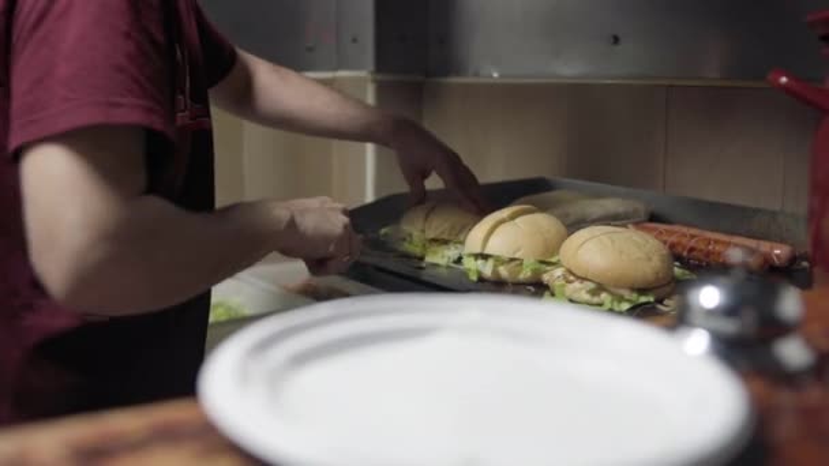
Q1. Which one's further back, the spot at pixel (454, 108) or the spot at pixel (705, 101)?
A1. The spot at pixel (454, 108) sits farther back.

Q2. Is the gap between the camera and the spot at pixel (235, 175) smaller than 100 cm? (Y/N)
A2. N.

Q3. Give an estimate of the distance between the grilled sausage at (719, 245) and the toasted bun half at (618, 258).
A3. That's roughly 13 cm.

Q4. Which sits closer to the camera, the grilled sausage at (719, 245) or the spot at pixel (586, 30), in this frame?
A4. The grilled sausage at (719, 245) is in front.

Q5. Tell me the distance from the viewpoint to the toasted bun half at (618, 258).
A5. Roughly 135 cm.

Q6. Measure how far the spot at pixel (586, 30) and the spot at pixel (454, 108) are from each other.
A6. Close to 33 cm.

